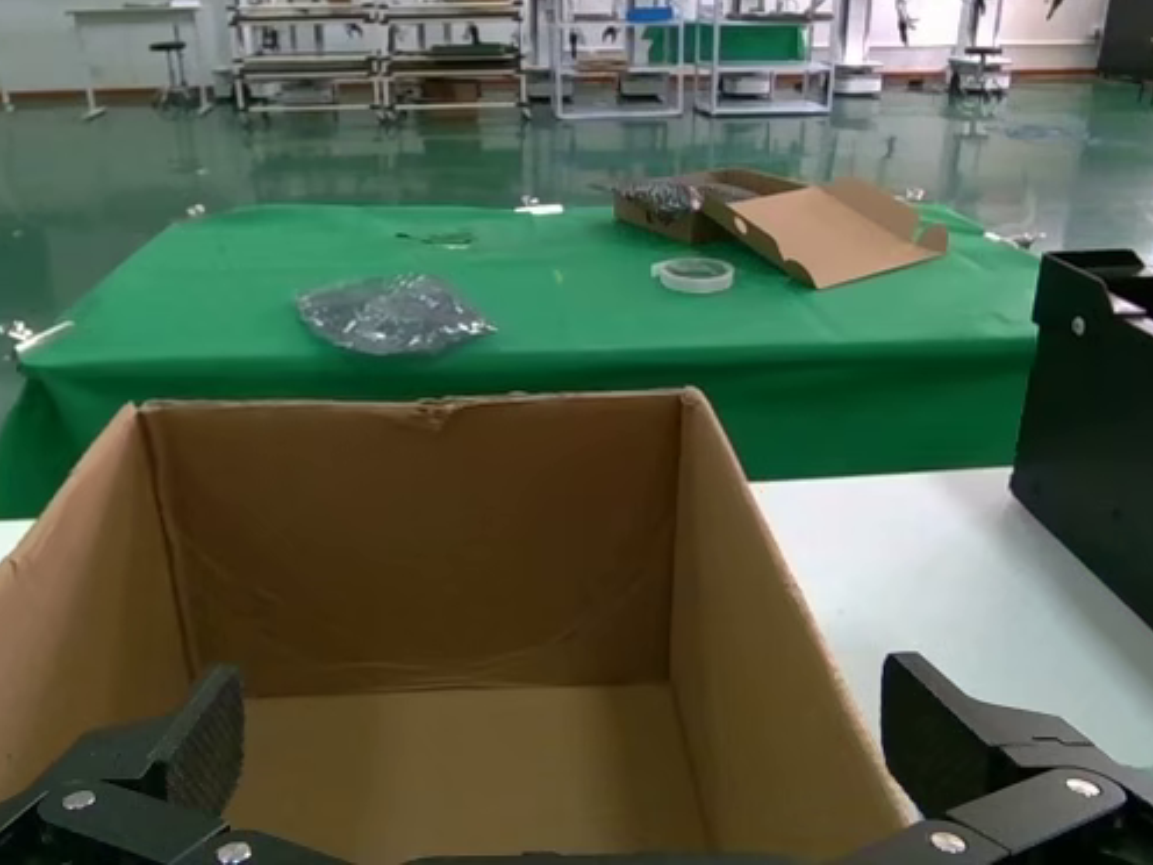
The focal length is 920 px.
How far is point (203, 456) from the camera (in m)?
0.392
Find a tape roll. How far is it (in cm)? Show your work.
Location: (691, 275)
Edges: (652, 275), (733, 275)
Apparent size = 733 - 652 = 81 px
Physical size ≈ 9.6 cm
Depth = focal length * physical size / apparent size = 920 * 9.6 / 81 = 109.0 cm
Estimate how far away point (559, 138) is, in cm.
607.5
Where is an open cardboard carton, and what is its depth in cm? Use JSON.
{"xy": [819, 226], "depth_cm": 117.9}
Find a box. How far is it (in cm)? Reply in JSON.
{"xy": [421, 538], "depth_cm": 40.8}
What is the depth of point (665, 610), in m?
0.425
